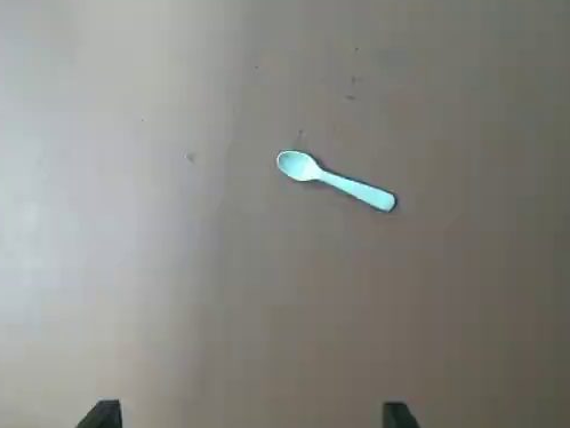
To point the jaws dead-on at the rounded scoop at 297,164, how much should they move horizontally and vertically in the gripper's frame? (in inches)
1.1 inches right / 4.6 inches up
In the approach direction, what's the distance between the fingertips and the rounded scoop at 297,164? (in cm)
about 41.5 centimetres
